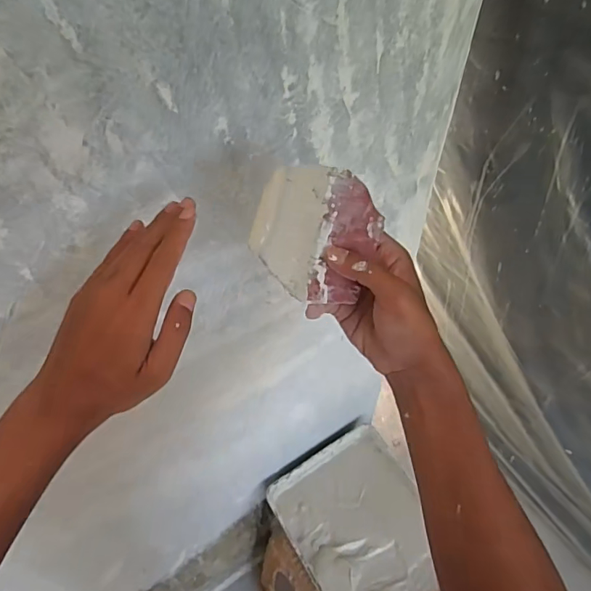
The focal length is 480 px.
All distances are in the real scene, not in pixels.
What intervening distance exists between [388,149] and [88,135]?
0.335 m

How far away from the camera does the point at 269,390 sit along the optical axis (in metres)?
0.795

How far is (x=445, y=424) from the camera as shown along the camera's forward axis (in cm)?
36.3

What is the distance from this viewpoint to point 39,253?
0.390 m

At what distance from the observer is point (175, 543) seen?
951 millimetres

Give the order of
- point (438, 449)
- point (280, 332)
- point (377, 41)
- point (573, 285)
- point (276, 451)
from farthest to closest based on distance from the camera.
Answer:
point (276, 451), point (573, 285), point (280, 332), point (377, 41), point (438, 449)

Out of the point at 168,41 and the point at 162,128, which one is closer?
the point at 168,41

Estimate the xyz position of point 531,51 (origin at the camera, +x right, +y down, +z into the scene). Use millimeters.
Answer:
(291, -301, 565)

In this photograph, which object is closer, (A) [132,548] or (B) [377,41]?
(B) [377,41]

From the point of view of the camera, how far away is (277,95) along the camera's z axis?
416 mm

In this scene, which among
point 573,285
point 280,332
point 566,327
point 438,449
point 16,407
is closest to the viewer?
point 16,407

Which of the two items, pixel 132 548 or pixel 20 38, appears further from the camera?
pixel 132 548

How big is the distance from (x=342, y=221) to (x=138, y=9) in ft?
0.662

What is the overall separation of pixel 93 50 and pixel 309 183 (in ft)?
0.561

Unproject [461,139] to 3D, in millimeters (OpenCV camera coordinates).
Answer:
(258, -245, 727)

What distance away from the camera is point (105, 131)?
0.352 metres

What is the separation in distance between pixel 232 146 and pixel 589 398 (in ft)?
2.694

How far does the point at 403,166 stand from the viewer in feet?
1.934

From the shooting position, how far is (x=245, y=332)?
2.054 feet

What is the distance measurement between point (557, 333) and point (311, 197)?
0.705 metres

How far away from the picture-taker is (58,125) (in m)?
0.331

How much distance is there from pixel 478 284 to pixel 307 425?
0.431 metres

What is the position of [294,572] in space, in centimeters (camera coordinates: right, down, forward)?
(-0.2, 53.4, 99.0)
